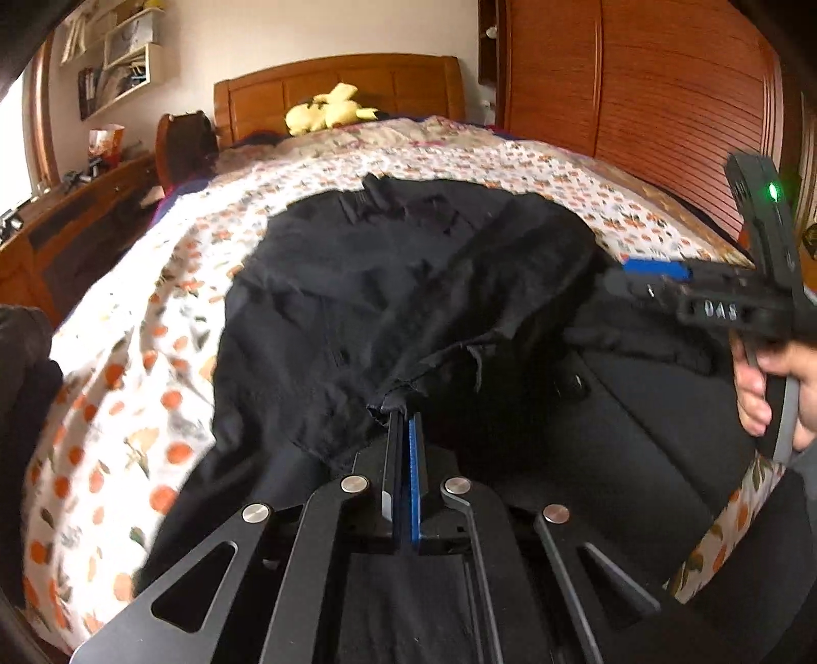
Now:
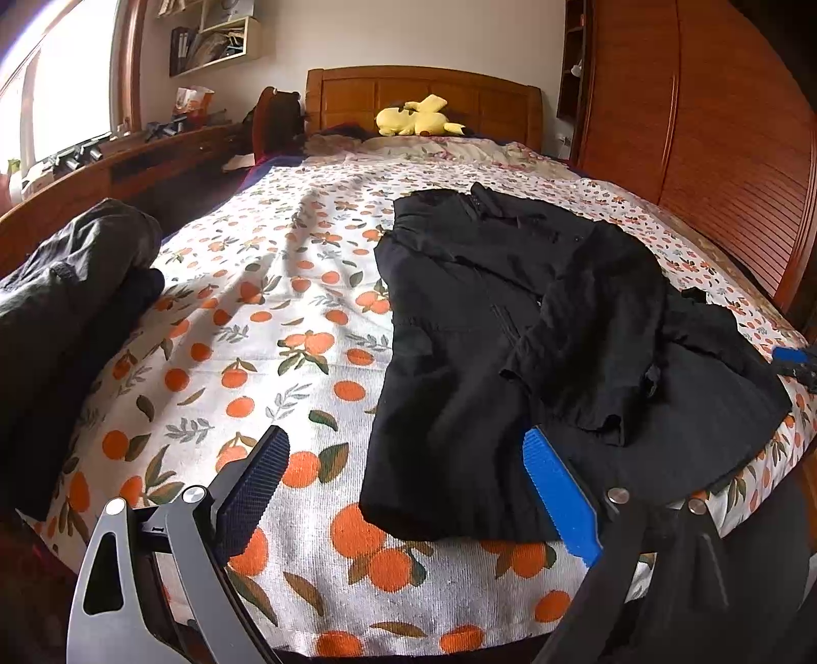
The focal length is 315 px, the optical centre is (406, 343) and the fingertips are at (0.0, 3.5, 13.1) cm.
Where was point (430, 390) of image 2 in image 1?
[218, 503]
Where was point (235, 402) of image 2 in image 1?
[96, 510]
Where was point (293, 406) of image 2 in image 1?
[123, 520]
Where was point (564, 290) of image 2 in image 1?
[409, 303]
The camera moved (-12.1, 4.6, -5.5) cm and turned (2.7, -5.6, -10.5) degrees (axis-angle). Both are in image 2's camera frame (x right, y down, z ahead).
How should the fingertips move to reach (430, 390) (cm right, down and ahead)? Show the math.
Same point in image 1: (218, 503)
Lens distortion: too large to triangulate
Estimated depth ≈ 18.8 cm
Right of the camera = (x − centre x) × depth / focal length = (430 − 406) × 18.8 / 315 = 1.4 cm
Down from the camera = (y − centre y) × depth / focal length = (390 − 343) × 18.8 / 315 = 2.8 cm
Offset = (right, down, depth) − fingertips = (1.4, 2.8, 18.8) − (0.0, 3.5, 13.1) = (1.4, -0.7, 5.7) cm
Between the fingers? no
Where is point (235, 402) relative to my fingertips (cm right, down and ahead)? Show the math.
Same point in image 1: (96, 510)
Lens distortion: too large to triangulate
Estimated depth ≈ 19.0 cm
Right of the camera ≈ -11.8 cm
Down from the camera ≈ 4.0 cm
Offset = (right, down, depth) − fingertips = (-11.8, 4.0, 19.0) − (0.0, 3.5, 13.1) = (-11.8, 0.5, 5.9) cm
Between the fingers? no
